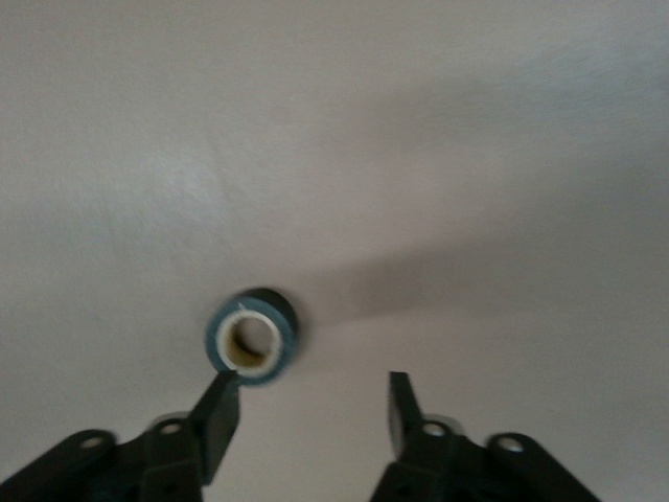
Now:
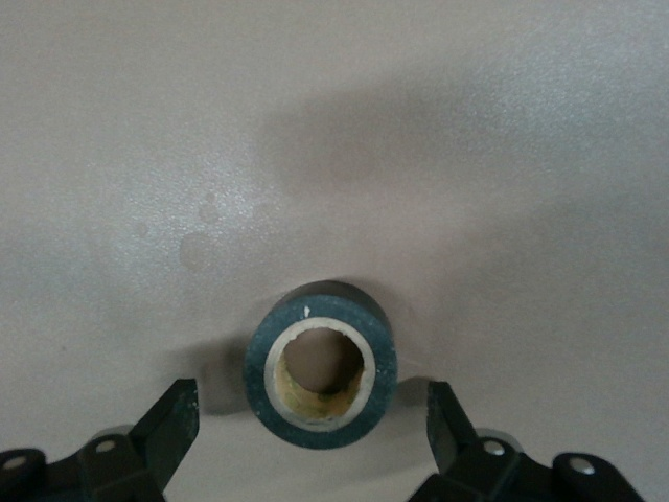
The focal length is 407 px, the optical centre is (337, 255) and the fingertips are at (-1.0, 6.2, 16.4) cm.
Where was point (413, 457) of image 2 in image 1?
[311, 399]
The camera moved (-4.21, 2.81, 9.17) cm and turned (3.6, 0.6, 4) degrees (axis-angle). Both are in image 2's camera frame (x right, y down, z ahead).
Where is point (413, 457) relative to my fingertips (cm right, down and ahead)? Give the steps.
In image 1: (311, 399)
Lens distortion: small
With the camera's turn undone = (311, 399) rotated by (-3.6, -0.6, -4) degrees = (317, 430)
Parallax in x = 317 - 413 = -96 px
Pixels from centre = 317 - 337 = -20 px
Depth = (focal length * move right - pixels from centre * move ahead) / parallax = (407 * (-4.21) - (-20) * 9.17) / (-96) = (-1713.47 - (-183.4)) / (-96) = -1530.07 / (-96) = 15.9 cm
Right of the camera = (x - centre x) * depth / focal length = (413 - 337) * 15.9 / 407 = 3.0 cm
Down from the camera = (y - centre y) * depth / focal length = (457 - 255) * 15.9 / 407 = 7.9 cm
From the fingertips = (right, down, depth) - fingertips = (3.0, 7.9, 15.9) - (-1.0, 6.2, 16.4) = (4.0, 1.7, -0.5) cm
Would closing now pinch that exact spot? maybe
